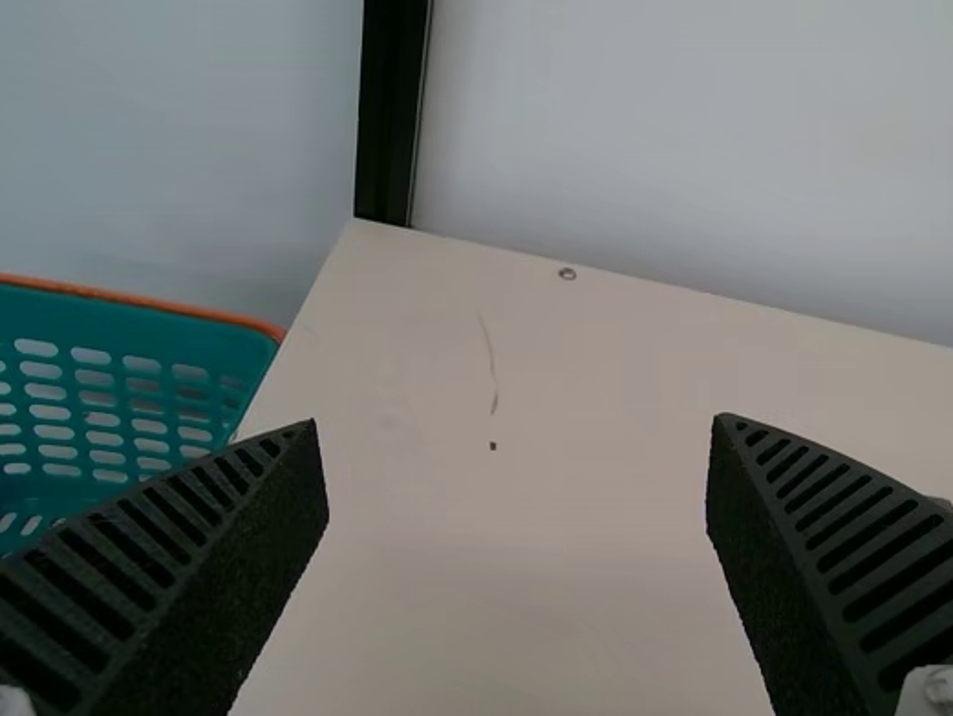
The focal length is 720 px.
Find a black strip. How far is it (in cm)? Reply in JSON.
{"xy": [390, 50], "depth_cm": 46.3}
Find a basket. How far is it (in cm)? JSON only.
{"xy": [107, 389], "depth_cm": 50.5}
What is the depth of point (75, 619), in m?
0.081
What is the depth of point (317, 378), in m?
0.400
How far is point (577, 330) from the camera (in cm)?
49.7
